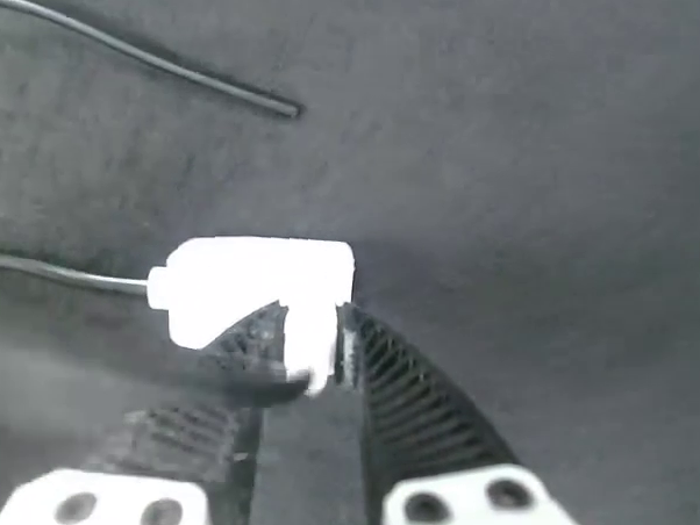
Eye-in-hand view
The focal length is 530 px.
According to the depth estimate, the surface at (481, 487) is 0.078m from the camera.
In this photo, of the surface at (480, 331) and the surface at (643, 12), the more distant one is the surface at (480, 331).
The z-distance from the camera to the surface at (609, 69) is 0.136m.
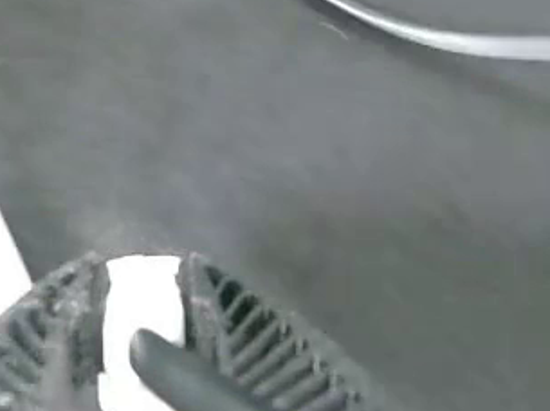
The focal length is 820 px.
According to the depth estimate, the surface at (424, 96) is 0.179m from the camera.
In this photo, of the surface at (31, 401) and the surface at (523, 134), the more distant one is the surface at (523, 134).
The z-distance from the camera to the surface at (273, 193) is 0.175m.
